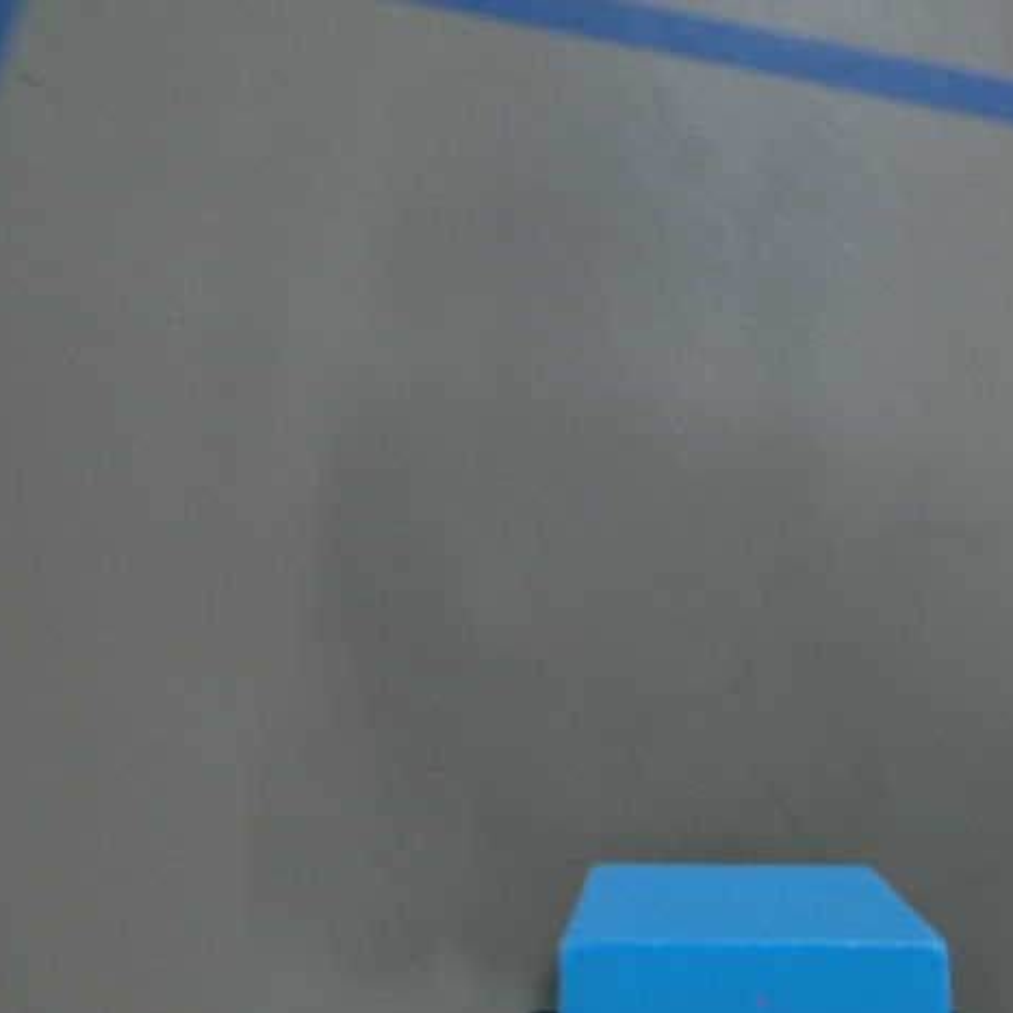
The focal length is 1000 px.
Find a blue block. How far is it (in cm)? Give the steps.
Pixel: (680, 953)
Edges: (560, 953), (946, 953)
Apparent size = 946 − 560 = 386 px
True size ≈ 5.0 cm
Depth = focal length × true size ÷ apparent size = 1000 × 5.0 ÷ 386 = 13.0 cm
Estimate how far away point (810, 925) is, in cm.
13.6
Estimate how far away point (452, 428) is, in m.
0.198
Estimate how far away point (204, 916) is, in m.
0.181
